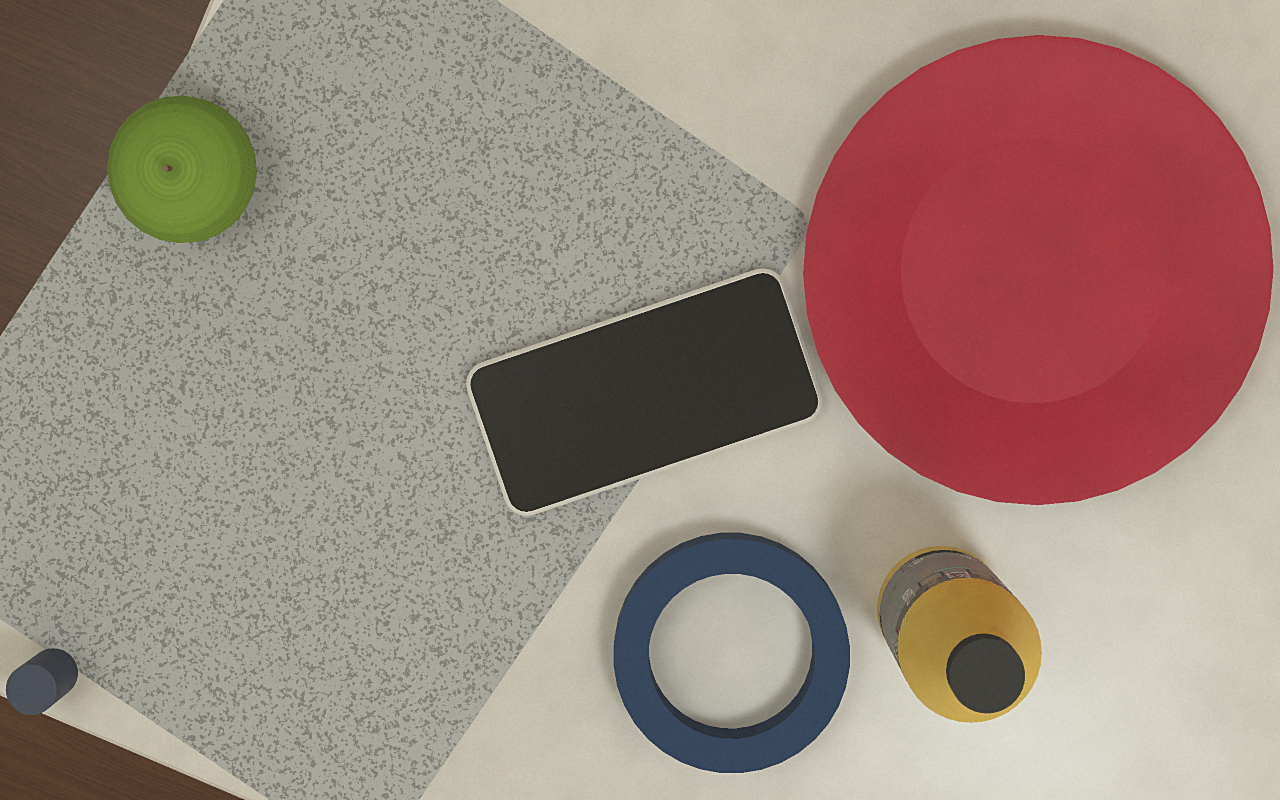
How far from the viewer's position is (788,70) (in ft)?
3.911

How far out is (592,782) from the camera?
1.217 m

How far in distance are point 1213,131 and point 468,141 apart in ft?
1.107

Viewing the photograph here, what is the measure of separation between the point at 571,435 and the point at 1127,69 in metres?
0.301

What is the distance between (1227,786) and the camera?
1215 mm

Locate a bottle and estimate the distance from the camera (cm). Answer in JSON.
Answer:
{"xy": [958, 634], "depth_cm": 105.8}

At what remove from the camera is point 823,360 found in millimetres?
1183

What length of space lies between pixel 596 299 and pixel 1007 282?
188mm

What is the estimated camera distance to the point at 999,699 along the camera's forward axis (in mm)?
1036

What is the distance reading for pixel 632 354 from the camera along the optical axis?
119.4 cm

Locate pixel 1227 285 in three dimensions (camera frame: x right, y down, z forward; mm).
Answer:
(266, -52, 1184)

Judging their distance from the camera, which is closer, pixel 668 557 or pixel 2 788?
pixel 668 557

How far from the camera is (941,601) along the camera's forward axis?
108.1 centimetres

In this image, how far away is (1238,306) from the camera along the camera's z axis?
1.183 m

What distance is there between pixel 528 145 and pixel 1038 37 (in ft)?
0.773

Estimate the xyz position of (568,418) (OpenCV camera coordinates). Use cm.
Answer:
(-3.3, 0.8, 119.6)

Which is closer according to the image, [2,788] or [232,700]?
[232,700]

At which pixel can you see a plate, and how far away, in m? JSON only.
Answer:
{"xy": [1038, 270], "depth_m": 1.193}
